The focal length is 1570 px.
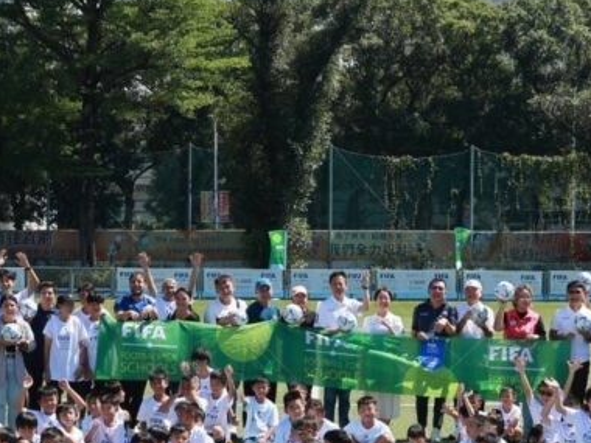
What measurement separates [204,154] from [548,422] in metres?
40.3

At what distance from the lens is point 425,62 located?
2598 inches

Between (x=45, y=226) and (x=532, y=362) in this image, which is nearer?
(x=532, y=362)

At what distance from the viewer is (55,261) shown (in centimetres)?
5653

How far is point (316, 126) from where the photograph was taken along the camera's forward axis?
182 feet

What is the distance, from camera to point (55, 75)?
56851 mm

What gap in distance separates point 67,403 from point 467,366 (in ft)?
16.5

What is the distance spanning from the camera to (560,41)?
66.1 m

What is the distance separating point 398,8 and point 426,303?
46.3m

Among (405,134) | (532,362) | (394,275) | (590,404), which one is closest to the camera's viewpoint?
(590,404)

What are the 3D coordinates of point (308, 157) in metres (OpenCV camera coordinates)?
(0.47, -2.22, 55.12)

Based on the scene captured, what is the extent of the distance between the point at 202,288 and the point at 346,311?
2976 centimetres

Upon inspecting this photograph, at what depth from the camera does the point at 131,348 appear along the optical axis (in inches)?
786

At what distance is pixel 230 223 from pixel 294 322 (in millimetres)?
36418

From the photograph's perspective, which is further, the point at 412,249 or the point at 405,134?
the point at 405,134

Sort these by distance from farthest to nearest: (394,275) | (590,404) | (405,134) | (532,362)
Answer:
1. (405,134)
2. (394,275)
3. (532,362)
4. (590,404)

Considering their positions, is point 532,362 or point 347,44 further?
point 347,44

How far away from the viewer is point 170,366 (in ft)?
65.5

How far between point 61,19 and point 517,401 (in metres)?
40.9

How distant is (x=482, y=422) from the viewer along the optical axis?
53.1 feet

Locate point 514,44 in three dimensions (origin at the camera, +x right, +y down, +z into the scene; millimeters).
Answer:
(9110, -7385, 65655)

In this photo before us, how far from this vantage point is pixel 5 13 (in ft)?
189

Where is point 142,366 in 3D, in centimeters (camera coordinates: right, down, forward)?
(-193, 183, 1993)
